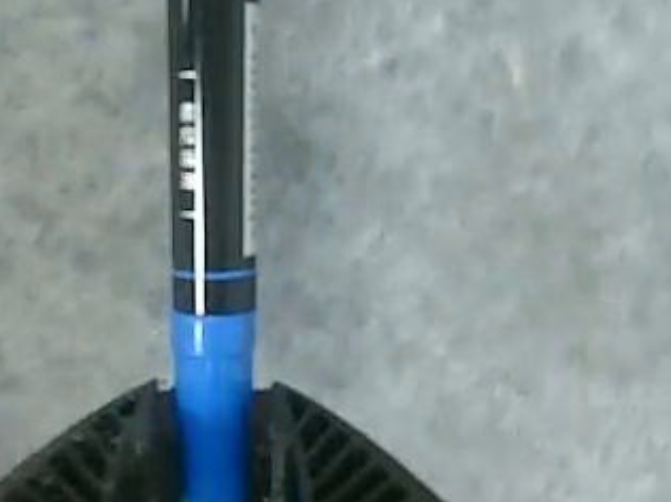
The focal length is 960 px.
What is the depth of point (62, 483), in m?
0.112
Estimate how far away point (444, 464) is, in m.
0.214
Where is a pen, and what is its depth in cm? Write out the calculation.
Pixel: (209, 109)
Opposite edges: (171, 153), (250, 153)
Size in pixels = 250 - 171 = 79 px
Real size ≈ 1.0 cm
Depth = focal length · real size / size in pixels = 960 · 1.0 / 79 = 12.2 cm
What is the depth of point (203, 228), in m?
0.127
